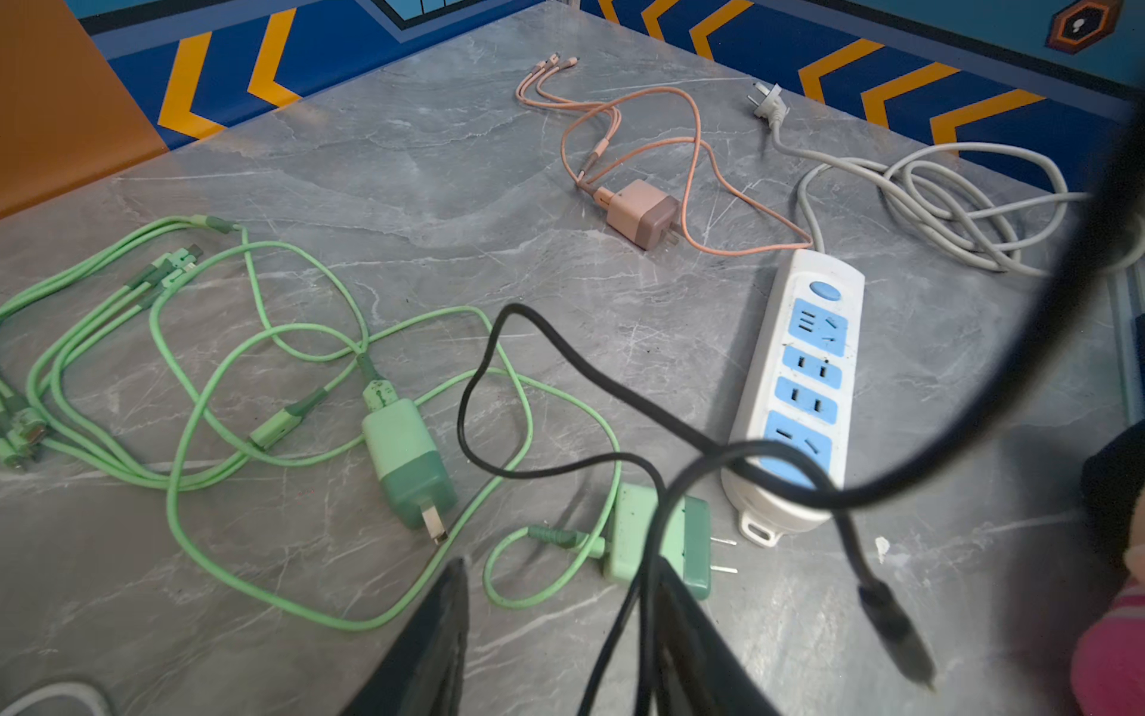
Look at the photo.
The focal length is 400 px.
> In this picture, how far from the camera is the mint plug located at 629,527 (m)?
0.19m
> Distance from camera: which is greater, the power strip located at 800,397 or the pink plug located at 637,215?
the pink plug
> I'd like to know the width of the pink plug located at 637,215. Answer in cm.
5cm
